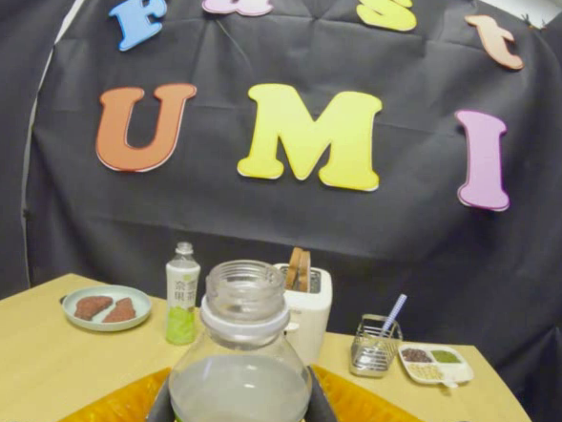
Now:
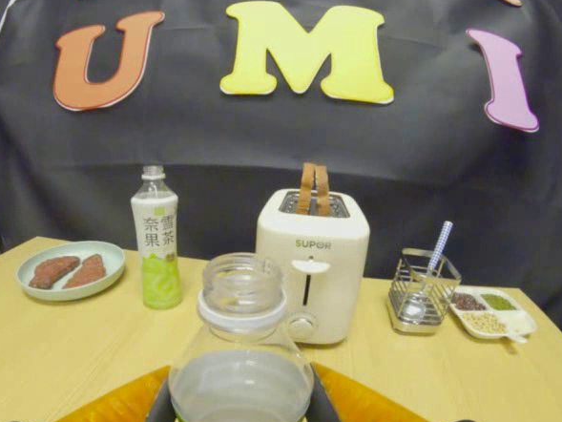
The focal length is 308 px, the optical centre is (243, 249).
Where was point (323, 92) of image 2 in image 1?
[320, 179]
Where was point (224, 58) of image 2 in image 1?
[243, 141]
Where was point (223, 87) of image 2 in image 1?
[240, 169]
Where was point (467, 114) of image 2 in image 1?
[441, 198]
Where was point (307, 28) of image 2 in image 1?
[314, 115]
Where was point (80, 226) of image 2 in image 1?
[112, 273]
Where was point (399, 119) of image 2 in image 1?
[381, 204]
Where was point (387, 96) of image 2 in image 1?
[373, 184]
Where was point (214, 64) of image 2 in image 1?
[234, 145]
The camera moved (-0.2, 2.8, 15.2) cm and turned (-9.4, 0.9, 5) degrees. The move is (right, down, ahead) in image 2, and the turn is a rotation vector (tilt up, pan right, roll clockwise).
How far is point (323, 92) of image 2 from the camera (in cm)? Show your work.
Match in image 1: (320, 179)
Lens distortion: too large to triangulate
Depth ~ 46.2 cm
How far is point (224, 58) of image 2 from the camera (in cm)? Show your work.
Match in image 1: (243, 141)
Lens distortion: too large to triangulate
Depth ~ 46.9 cm
